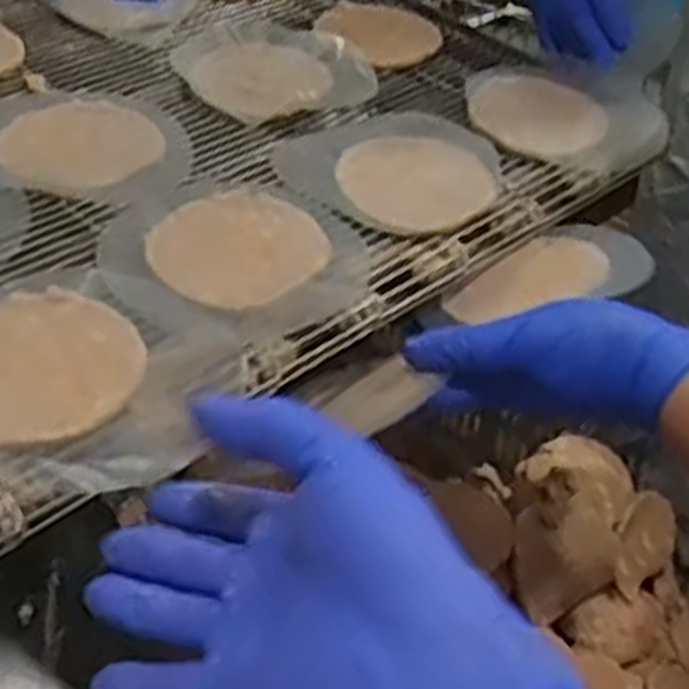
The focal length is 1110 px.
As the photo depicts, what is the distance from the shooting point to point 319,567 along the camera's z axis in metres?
0.315

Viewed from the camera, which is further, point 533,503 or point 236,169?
point 533,503

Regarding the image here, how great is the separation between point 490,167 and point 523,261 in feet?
0.181

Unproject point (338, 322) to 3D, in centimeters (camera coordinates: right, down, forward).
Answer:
(-0.3, -1.0, 51.7)

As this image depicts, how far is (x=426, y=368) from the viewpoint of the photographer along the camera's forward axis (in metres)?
0.504

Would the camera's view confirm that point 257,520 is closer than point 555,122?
Yes

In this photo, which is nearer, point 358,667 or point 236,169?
point 358,667

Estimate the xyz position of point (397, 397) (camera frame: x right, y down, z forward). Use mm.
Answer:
(24, 24, 507)

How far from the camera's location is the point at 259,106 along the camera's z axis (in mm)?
634

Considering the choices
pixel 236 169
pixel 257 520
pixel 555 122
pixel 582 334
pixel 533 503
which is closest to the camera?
pixel 257 520

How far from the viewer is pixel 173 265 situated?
20.07 inches

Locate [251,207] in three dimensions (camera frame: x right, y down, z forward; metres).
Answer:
(-0.046, -0.069, 0.551)

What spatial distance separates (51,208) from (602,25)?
14.92 inches

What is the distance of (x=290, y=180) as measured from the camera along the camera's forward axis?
56.9cm

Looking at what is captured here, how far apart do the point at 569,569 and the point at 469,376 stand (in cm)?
26.5

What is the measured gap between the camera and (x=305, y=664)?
0.301 metres

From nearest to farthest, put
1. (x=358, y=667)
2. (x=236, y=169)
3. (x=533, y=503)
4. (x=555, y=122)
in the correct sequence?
(x=358, y=667) → (x=236, y=169) → (x=555, y=122) → (x=533, y=503)

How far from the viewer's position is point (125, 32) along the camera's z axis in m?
0.692

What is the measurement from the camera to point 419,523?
0.307m

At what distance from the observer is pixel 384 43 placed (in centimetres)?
70.6

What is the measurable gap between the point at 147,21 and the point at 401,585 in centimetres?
50.0

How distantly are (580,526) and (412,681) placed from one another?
45.3 cm

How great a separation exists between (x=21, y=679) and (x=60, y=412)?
10.9 centimetres
